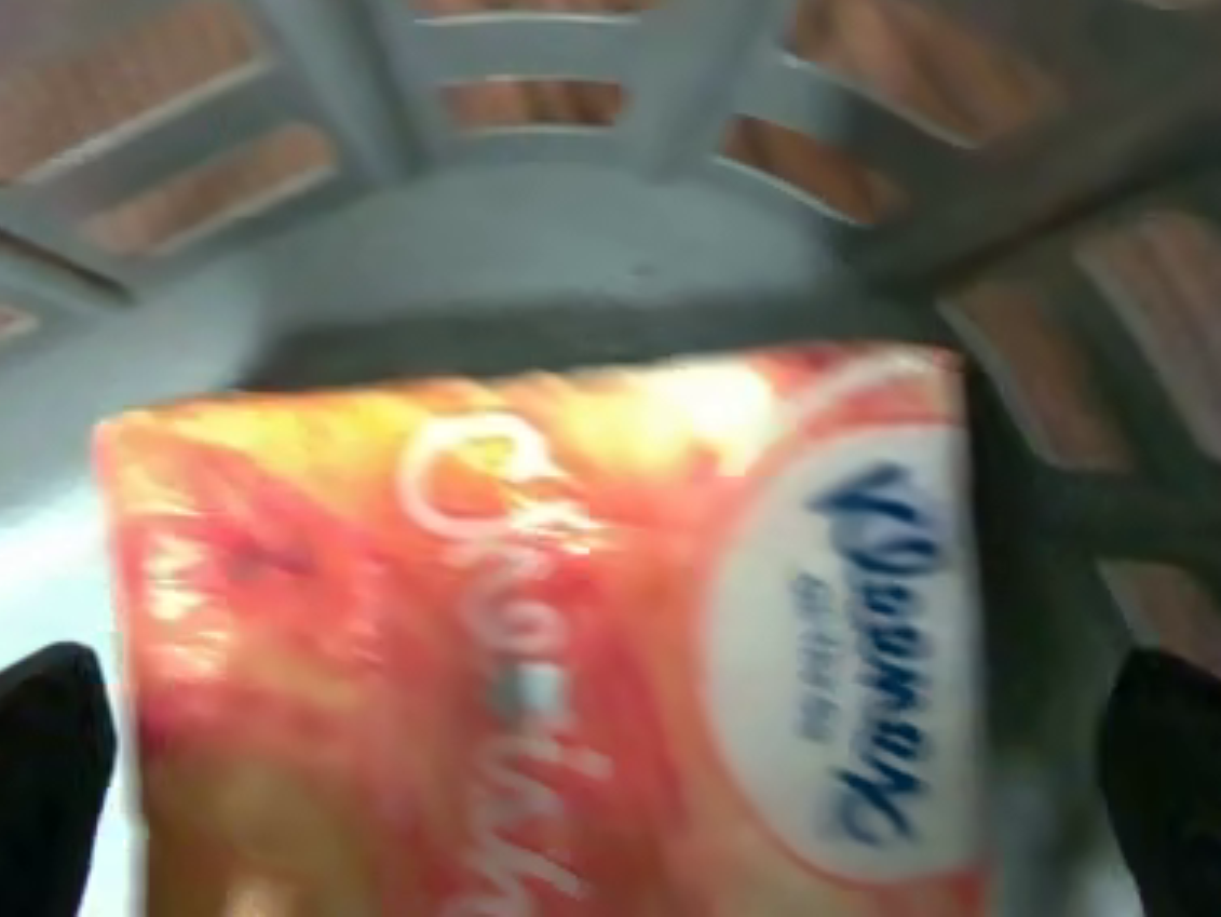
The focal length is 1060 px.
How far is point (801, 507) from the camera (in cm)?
8.9
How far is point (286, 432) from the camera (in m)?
0.087
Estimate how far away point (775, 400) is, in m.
0.089
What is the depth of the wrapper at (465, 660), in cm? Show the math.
True size: about 7.0 cm
Opposite edges: (133, 685), (977, 624)
Apparent size = sqrt((977 - 133)^2 + (685 - 624)^2) = 846 px
Depth = focal length * true size / apparent size = 1060 * 7.0 / 846 = 8.8 cm
